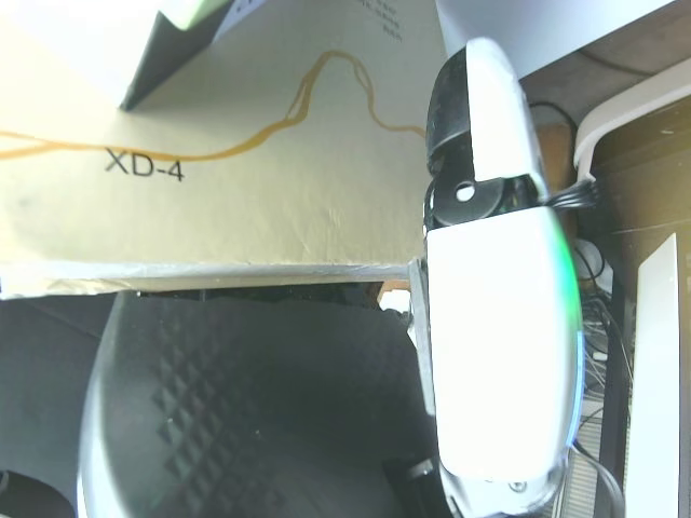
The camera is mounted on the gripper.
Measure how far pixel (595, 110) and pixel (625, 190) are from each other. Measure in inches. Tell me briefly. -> It's about 7.6 inches.
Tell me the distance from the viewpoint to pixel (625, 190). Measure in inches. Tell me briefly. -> The camera is 26.3 inches from pixel (625, 190).
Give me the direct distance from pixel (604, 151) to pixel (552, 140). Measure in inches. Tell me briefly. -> Best guess: 4.1 inches.
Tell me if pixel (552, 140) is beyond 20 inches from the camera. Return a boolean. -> True
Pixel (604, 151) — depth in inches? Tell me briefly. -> 27.9 inches.
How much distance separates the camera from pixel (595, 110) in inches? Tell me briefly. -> 28.8 inches or so.
